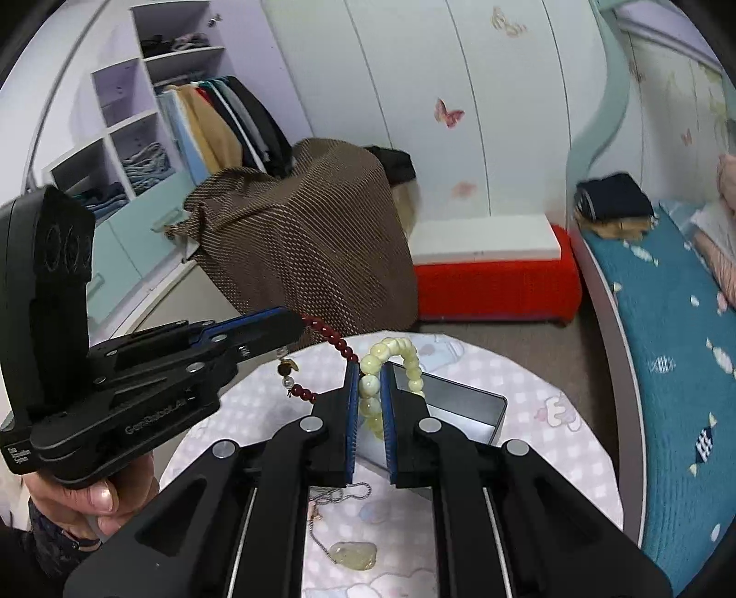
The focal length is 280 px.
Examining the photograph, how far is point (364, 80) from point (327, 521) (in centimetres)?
134.9

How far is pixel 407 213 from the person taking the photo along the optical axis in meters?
1.264

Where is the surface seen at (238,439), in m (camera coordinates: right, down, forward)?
(-0.172, 0.188, 0.320)

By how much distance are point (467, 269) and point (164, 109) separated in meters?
1.322

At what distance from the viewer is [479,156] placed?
1025 millimetres

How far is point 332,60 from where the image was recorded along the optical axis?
2.927ft

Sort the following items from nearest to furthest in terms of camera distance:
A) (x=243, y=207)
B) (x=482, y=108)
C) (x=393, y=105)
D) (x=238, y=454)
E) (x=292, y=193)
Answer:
(x=238, y=454) < (x=292, y=193) < (x=243, y=207) < (x=482, y=108) < (x=393, y=105)

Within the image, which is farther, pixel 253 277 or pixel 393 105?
pixel 393 105

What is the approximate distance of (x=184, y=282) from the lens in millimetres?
776

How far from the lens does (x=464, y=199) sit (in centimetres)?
118.3

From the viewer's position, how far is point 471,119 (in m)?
0.928

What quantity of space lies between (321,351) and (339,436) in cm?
33.8

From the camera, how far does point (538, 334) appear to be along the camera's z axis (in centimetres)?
106.3

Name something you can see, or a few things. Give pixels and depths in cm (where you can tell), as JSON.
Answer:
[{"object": "pale yellow bead bracelet", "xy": [395, 352]}, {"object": "pale stone pendant", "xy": [354, 554]}, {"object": "red bracelet", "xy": [331, 338]}, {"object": "red bench", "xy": [497, 280], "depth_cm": 100.7}, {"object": "round checked table", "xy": [552, 441], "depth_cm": 20.6}, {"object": "grey box", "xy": [465, 406], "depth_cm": 24.7}]

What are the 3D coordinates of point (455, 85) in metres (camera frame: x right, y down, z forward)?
(0.346, -0.845, 0.850)

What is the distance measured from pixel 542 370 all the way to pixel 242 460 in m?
1.153

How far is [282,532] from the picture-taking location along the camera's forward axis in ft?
0.128

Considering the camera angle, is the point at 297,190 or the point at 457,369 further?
the point at 297,190
